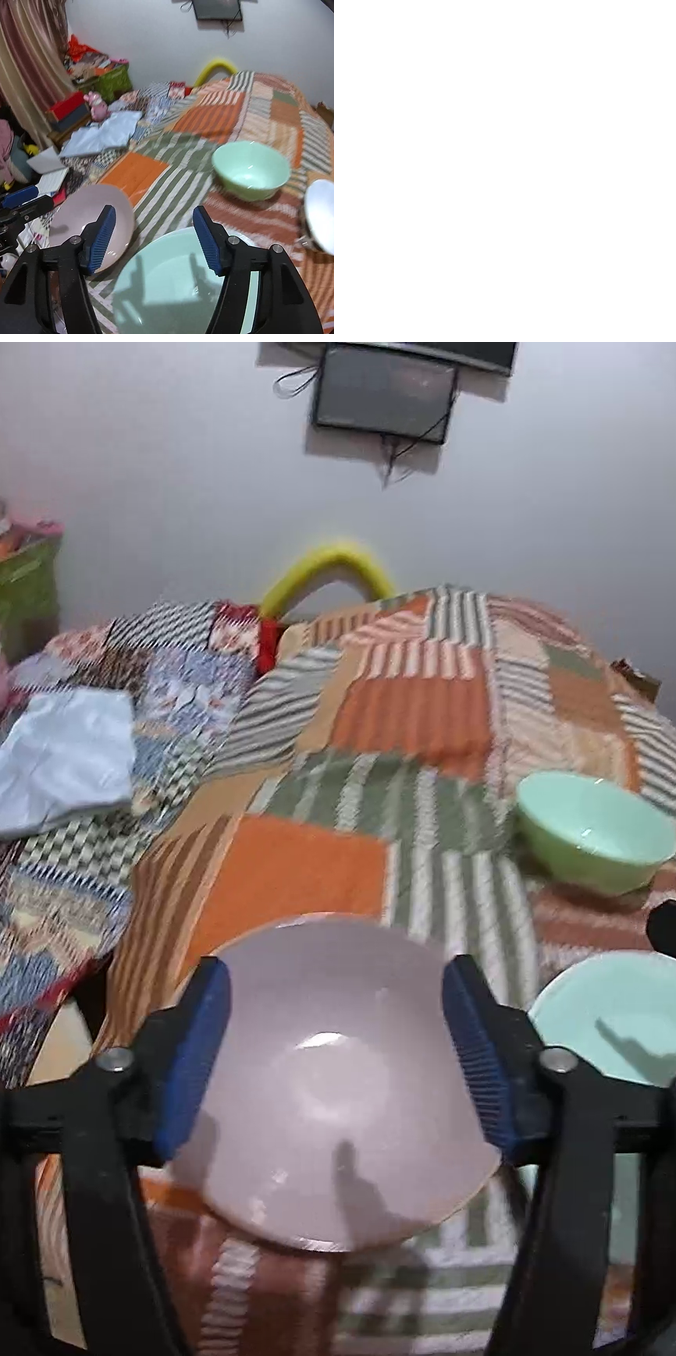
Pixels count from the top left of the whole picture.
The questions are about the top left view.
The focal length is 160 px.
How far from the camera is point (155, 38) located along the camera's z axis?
3.885 feet

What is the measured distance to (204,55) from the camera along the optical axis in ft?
3.908

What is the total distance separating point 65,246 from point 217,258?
0.080m

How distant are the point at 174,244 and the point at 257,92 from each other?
56.6 cm

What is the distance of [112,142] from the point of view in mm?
646

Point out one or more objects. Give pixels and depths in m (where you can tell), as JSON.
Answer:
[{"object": "pink bowl", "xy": [90, 221]}, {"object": "white-lined bowl", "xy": [329, 221]}, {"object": "green bowl", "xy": [250, 169], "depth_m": 0.288}]

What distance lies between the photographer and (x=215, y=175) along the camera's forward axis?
0.301 meters

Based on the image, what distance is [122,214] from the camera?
22.6 centimetres

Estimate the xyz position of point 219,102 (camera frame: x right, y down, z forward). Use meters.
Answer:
(0.182, -0.219, 0.492)

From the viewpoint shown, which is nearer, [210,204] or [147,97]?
[210,204]

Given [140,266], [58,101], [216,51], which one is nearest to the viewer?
[140,266]

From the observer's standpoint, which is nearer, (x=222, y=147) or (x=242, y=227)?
(x=242, y=227)

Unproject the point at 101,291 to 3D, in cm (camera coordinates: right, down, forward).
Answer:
(-9.0, 18.1, 16.2)

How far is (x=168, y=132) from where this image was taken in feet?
1.438

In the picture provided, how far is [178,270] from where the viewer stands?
0.175 m

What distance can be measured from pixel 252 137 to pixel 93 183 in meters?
0.599

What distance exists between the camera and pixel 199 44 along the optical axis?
1118 millimetres

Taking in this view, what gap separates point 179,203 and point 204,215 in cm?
16.7
